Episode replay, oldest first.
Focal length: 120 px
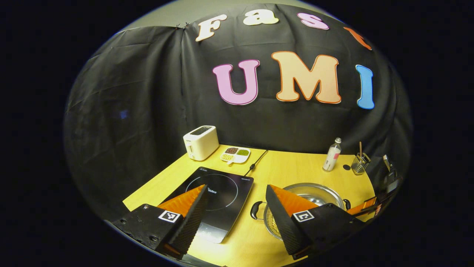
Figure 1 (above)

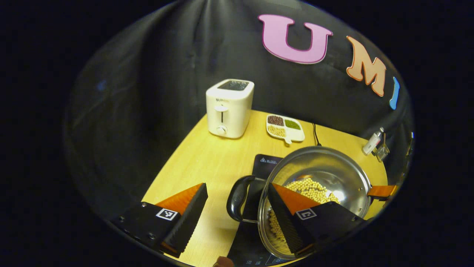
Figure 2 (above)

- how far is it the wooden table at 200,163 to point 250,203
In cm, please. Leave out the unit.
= 17.5
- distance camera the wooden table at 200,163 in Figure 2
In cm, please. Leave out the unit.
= 29.7
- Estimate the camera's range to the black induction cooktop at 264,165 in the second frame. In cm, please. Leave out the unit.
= 26.3
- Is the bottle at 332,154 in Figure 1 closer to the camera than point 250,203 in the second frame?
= no
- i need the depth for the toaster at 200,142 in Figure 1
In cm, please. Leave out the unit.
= 58.2
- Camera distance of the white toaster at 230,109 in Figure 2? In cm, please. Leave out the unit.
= 29.3
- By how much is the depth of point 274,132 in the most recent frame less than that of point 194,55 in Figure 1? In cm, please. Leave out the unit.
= 19.3
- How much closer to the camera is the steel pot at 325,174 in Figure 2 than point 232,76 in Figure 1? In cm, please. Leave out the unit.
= 38.4
